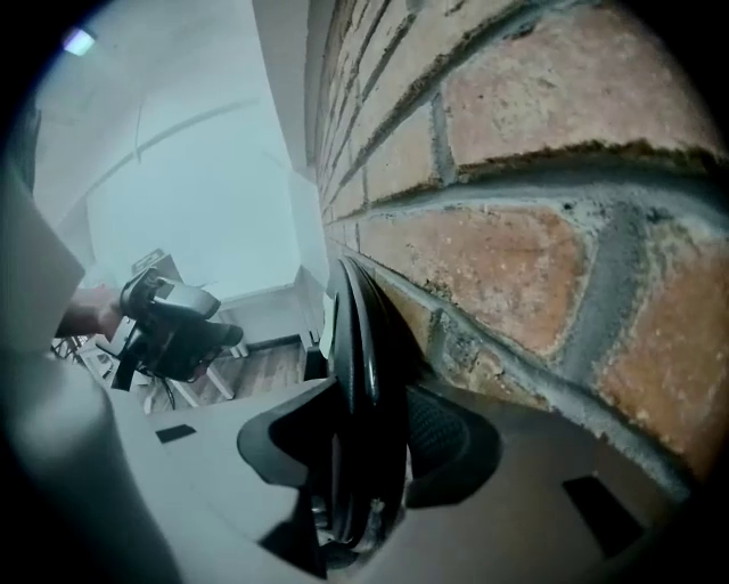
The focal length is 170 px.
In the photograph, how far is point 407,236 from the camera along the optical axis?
4.16 inches

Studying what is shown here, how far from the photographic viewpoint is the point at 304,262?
3.814ft

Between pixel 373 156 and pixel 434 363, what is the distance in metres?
0.175

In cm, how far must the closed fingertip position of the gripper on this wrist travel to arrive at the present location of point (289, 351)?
159.0

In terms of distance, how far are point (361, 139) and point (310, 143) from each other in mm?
844

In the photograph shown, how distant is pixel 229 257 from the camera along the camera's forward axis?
3.392 ft

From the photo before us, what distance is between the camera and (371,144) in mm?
122

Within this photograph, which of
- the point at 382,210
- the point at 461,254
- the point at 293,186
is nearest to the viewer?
the point at 461,254

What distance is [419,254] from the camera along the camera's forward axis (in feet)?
0.317

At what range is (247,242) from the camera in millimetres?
1037

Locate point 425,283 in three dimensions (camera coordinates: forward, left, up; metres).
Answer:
(0.096, -0.033, 0.007)

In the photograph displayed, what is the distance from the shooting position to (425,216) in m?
0.083

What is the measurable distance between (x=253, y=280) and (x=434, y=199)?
3.561ft

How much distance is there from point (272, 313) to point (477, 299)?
5.253 feet

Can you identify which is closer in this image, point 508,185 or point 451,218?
point 508,185

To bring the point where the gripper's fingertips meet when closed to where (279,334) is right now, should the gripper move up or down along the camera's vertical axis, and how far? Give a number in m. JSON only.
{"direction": "down", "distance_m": 0.308}

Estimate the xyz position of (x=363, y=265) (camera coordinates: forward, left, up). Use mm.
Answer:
(205, 6, 37)

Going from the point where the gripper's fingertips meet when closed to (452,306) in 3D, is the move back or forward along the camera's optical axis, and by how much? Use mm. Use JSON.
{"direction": "back", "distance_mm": 29}

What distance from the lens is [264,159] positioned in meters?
0.870

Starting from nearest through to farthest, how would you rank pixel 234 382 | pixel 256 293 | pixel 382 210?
pixel 382 210
pixel 256 293
pixel 234 382

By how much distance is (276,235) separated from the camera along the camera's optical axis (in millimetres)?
1067

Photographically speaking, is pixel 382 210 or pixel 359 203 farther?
pixel 359 203

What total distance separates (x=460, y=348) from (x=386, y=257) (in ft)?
0.309

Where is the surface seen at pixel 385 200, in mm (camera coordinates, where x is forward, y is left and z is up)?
(124, -13, 75)

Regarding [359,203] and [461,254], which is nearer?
[461,254]

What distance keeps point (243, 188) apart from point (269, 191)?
0.197 metres

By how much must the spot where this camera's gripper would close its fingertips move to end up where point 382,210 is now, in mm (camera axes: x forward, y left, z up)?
(28, -18, 125)
